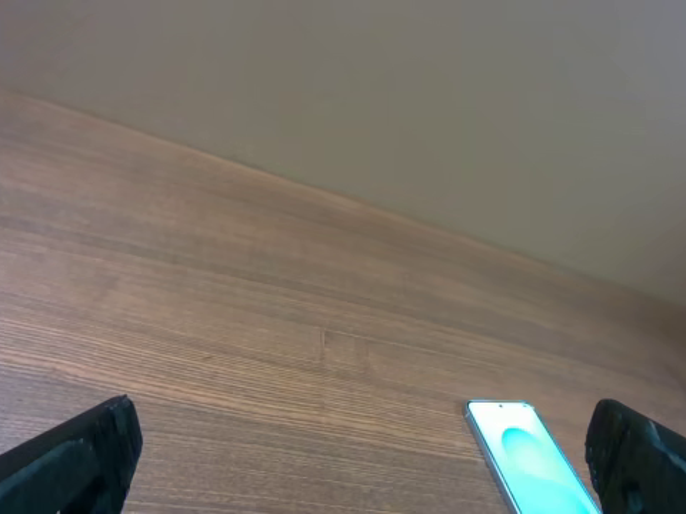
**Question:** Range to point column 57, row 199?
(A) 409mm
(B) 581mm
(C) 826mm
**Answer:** A

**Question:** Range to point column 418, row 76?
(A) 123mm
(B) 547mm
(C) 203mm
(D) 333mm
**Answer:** B

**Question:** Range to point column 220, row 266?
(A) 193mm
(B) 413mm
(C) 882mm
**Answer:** B

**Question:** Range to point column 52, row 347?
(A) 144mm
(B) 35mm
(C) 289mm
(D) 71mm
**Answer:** C

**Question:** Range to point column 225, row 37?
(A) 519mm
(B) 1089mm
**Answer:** A

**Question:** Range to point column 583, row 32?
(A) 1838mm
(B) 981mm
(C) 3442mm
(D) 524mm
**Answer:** D

